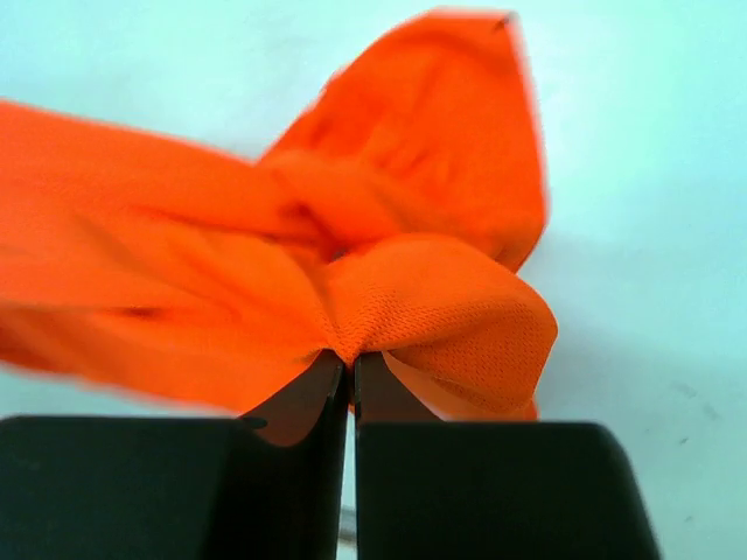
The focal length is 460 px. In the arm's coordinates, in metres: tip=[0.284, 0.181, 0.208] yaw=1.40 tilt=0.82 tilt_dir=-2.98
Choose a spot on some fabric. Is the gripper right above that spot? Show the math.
Fabric: at (432, 316)
Going straight down, the gripper lands at: (455, 279)
Error right in the picture ~ 0.027 m (as if seen from straight overhead; perspective puts the point's pixel left of the landing spot)
Error up in the picture ~ 0.010 m (as if seen from straight overhead; perspective puts the point's pixel below the landing spot)
Picture right, in the arm's axes = (cos(yaw), sin(yaw)) = (cos(1.40), sin(1.40)) = (0.170, 0.985)
Picture up, in the arm's axes = (-sin(yaw), cos(yaw)) = (-0.985, 0.170)
Move = error right * picture right + error up * picture up = 0.027 * (0.170, 0.985) + 0.010 * (-0.985, 0.170) = (-0.005, 0.028) m
New position = tip + move = (0.284, 0.181) + (-0.005, 0.028) = (0.279, 0.209) m
Distance to move = sqrt((-0.005)**2 + 0.028**2) = 0.028 m
Lined up (within 0.02 m)? 0.028 >= 0.02, so no
